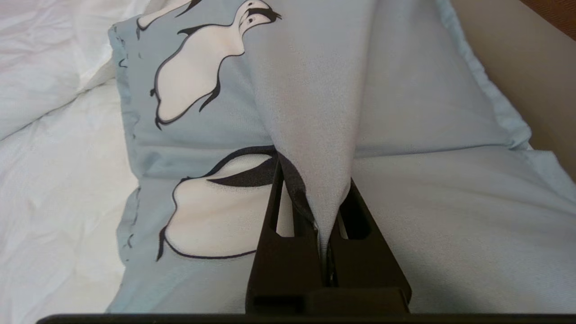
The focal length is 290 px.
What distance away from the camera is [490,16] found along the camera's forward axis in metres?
0.47

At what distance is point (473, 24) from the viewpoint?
0.50m

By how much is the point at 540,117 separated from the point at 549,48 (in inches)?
4.27

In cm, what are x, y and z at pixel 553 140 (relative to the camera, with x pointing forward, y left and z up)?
(43.4, -40.1, 3.3)

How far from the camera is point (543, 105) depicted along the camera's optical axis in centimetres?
43.2

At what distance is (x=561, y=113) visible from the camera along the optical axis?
0.41 metres

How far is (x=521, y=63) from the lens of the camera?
44.3 cm

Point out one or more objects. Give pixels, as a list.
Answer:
- penguin pillow [404,203]

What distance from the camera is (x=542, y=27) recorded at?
0.39 m

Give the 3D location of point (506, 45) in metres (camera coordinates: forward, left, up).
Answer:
(0.455, -0.347, 0.184)

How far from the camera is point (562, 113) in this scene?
407 mm

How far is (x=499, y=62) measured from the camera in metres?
0.48
